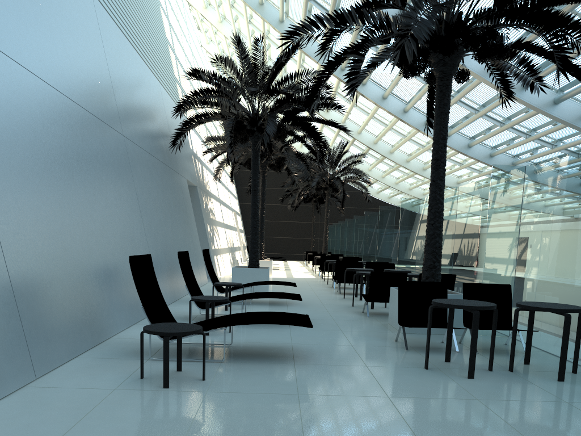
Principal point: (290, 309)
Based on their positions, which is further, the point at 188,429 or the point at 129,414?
the point at 129,414

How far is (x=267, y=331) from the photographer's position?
7598 mm

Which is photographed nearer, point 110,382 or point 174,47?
point 110,382

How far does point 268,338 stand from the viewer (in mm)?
7021

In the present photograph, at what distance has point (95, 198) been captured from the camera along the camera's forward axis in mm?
7081

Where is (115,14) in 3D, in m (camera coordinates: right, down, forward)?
(-3.63, -6.12, 10.25)

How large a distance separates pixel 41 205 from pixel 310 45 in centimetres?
1632

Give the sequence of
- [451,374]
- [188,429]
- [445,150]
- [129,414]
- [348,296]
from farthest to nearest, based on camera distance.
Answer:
[348,296] > [445,150] > [451,374] > [129,414] > [188,429]

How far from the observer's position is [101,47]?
8.77 metres

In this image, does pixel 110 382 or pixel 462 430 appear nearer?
pixel 462 430

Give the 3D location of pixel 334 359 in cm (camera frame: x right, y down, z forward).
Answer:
(53, 58, 591)

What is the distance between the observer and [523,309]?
550 cm

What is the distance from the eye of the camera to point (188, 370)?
16.9ft

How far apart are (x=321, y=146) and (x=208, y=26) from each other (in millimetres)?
18766

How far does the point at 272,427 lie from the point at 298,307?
6.88 meters

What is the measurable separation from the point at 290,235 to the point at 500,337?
31170 mm

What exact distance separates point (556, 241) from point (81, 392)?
6.07 m

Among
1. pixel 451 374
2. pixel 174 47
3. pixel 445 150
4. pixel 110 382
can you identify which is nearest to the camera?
pixel 110 382

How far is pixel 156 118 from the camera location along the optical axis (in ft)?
41.0

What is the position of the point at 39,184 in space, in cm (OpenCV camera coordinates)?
(-275, -137, 542)

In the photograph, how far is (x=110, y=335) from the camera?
21.9 ft

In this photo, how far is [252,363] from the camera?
5.55 m

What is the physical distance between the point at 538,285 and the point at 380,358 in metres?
2.80
